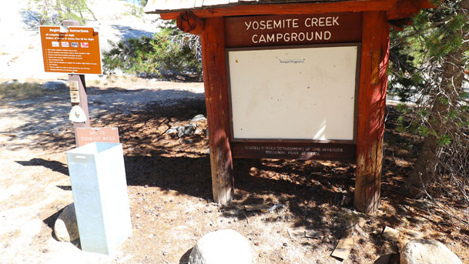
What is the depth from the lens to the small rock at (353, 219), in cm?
376.4
